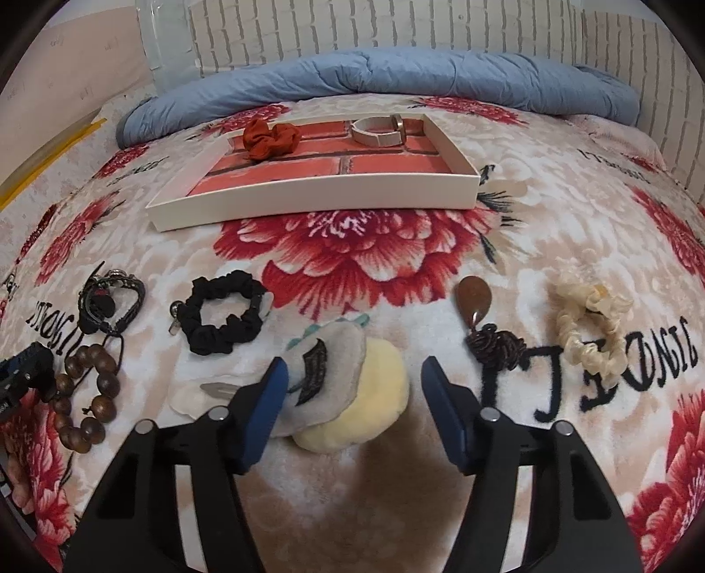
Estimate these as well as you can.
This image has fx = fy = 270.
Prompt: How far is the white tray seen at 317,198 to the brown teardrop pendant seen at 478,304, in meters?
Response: 0.15 meters

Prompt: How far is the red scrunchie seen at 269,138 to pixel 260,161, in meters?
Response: 0.03 meters

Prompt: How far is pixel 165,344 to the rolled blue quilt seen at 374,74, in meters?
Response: 0.78 meters

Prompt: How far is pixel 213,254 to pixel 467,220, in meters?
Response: 0.22 meters

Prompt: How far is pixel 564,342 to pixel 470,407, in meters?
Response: 0.10 meters

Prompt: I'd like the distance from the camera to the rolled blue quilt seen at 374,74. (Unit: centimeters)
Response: 58 centimeters

